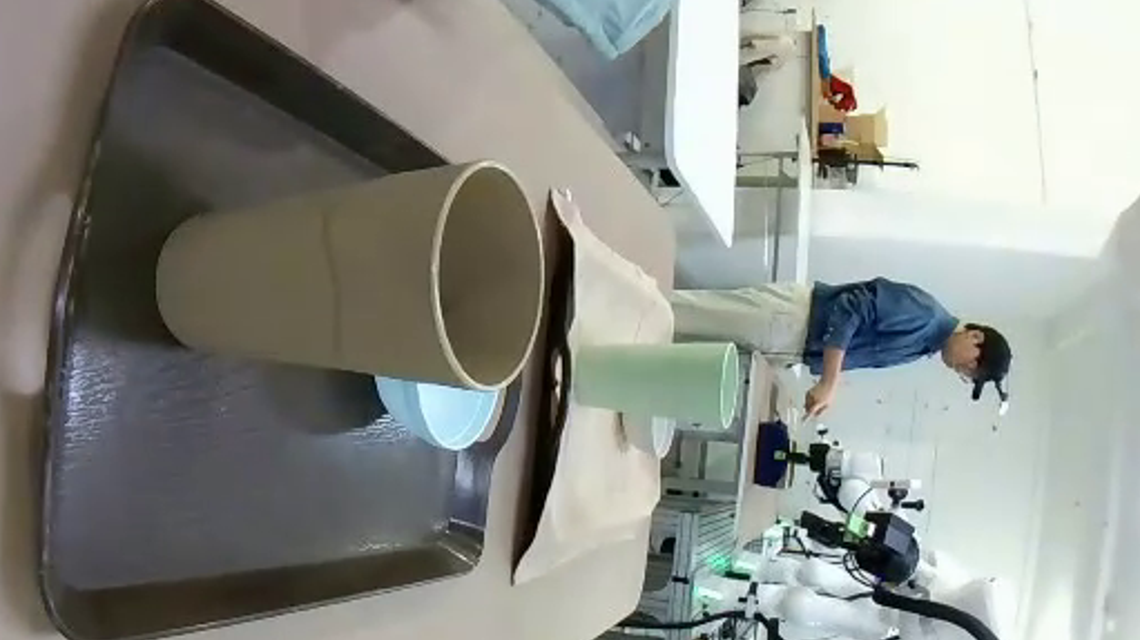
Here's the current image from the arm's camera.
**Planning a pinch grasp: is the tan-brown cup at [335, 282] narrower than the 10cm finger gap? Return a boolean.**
True

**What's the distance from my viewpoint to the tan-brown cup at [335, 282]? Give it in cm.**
27.7cm

